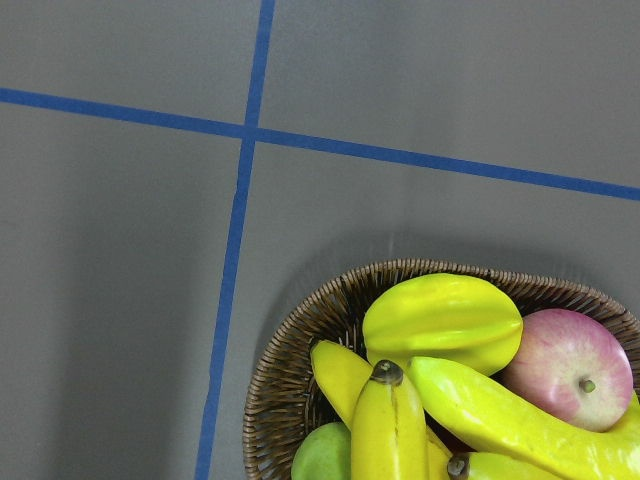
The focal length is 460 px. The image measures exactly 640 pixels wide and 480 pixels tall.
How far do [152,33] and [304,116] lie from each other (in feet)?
0.414

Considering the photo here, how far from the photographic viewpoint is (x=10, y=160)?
329 millimetres

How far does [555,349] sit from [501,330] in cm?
3.5

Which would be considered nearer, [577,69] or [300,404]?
[300,404]

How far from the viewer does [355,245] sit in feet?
1.155

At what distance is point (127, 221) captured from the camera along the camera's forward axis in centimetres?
33.7

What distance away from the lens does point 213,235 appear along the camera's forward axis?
34.2 cm

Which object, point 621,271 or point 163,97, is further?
point 621,271

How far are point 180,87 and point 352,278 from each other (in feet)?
0.618

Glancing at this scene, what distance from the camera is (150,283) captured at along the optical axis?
33.8cm

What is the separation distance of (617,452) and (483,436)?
82mm

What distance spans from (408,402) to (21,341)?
0.277 meters

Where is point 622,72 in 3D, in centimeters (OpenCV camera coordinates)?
(24.5, -13.5, 37.2)

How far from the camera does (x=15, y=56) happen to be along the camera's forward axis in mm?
329

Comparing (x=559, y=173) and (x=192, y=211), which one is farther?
(x=559, y=173)

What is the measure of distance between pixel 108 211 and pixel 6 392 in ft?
0.487

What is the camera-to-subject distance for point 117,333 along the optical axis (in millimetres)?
336

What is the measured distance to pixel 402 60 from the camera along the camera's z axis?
35.5 cm

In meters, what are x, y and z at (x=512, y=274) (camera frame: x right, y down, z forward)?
(0.132, 0.025, 0.317)

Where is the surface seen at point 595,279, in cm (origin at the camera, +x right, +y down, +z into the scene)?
(22.1, 3.3, 36.9)

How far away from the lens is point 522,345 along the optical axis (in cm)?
29.7
